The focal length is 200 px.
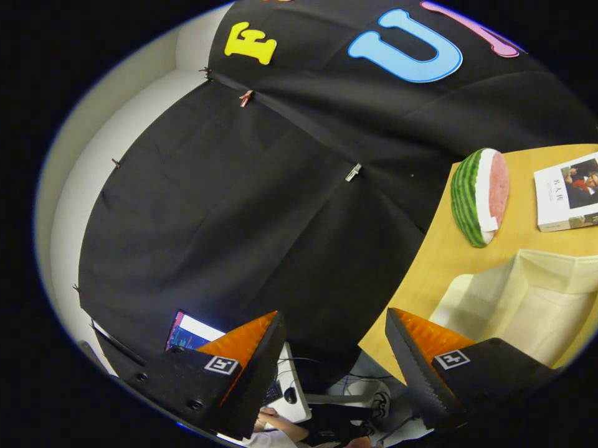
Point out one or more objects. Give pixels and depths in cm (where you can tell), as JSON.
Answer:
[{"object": "watermelon slice", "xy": [479, 196], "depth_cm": 31.0}, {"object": "storage box", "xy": [529, 298]}, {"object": "white book", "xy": [575, 193]}, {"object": "shoe", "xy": [380, 398]}, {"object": "wooden tabletop", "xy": [429, 274], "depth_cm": 47.3}]

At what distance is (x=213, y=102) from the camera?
35.07 inches

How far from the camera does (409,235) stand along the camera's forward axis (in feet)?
3.214

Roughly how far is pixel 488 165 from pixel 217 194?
3.240 ft

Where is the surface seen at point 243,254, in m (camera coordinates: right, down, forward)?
(-0.252, 0.153, 0.881)

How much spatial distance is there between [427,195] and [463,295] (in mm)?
678

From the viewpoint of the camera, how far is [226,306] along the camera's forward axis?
2.791ft

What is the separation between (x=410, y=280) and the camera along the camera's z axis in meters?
0.539

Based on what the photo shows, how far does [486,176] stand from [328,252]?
0.743 metres

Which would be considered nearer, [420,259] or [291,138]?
[420,259]

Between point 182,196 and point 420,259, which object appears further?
point 182,196

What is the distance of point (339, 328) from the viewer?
3.014 ft

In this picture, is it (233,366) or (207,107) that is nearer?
(233,366)

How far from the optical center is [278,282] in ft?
2.927

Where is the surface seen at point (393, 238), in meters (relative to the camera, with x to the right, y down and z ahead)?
(0.483, 0.081, 0.970)

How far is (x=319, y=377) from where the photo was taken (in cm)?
89.2

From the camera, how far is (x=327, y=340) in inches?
35.79

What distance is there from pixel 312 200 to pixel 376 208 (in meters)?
0.328
